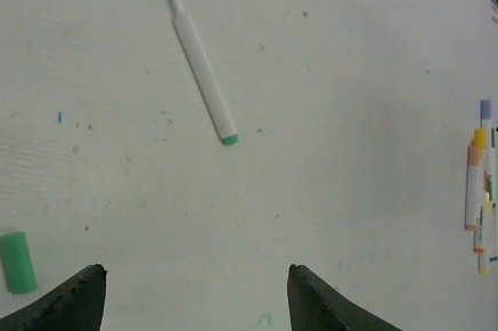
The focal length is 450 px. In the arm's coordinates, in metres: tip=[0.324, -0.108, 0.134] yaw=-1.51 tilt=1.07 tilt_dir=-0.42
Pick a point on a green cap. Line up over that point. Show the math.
Green cap: at (10, 243)
Going straight down, the gripper lands at: (61, 247)
Gap right in the image ≈ -0.027 m
Gap up in the image ≈ 0.004 m
Image right, in the arm's axes = (cos(yaw), sin(yaw)) = (cos(-1.51), sin(-1.51)) = (0.061, -0.998)
Image up, in the arm's axes = (-sin(yaw), cos(yaw)) = (0.998, 0.061)
Move = gap right * image right + gap up * image up = -0.027 * (0.061, -0.998) + 0.004 * (0.998, 0.061) = (0.002, 0.027) m
Target = tip + move = (0.324, -0.108) + (0.002, 0.027) = (0.326, -0.081) m
Distance to move = sqrt(0.002^2 + 0.027^2) = 0.027 m
Lined up to begin with (within 0.02 m)? 0.027 >= 0.02, so no
